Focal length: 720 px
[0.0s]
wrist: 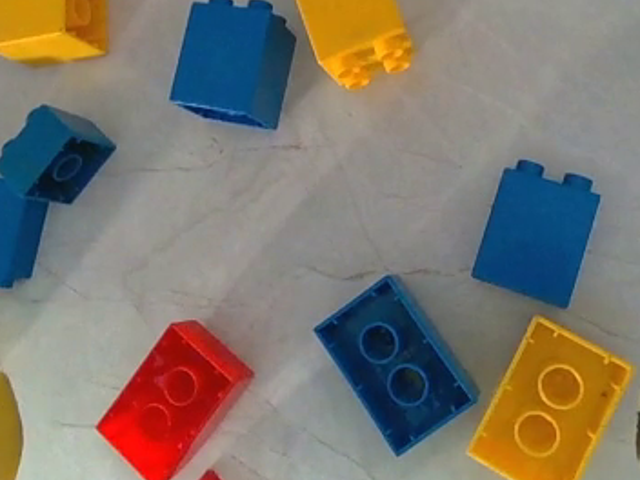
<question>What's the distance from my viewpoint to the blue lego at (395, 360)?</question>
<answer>23.3 cm</answer>
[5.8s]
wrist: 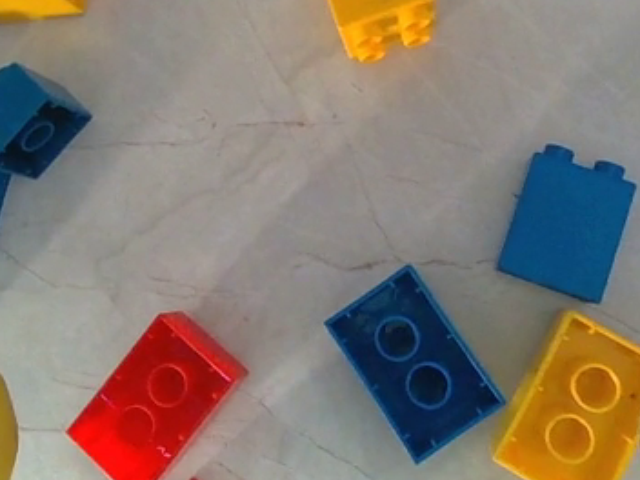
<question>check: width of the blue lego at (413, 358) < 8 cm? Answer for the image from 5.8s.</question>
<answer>Yes</answer>
